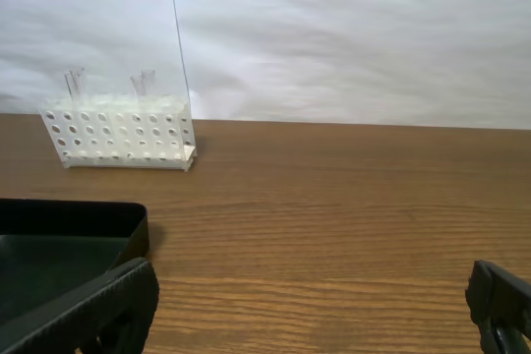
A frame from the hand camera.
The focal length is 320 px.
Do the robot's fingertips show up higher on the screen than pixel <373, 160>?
no
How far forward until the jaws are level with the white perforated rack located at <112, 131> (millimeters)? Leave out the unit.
330
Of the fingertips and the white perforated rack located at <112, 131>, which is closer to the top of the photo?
the white perforated rack located at <112, 131>
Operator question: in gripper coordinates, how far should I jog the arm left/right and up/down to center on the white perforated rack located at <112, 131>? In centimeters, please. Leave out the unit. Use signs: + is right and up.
(-27.2, -7.2)
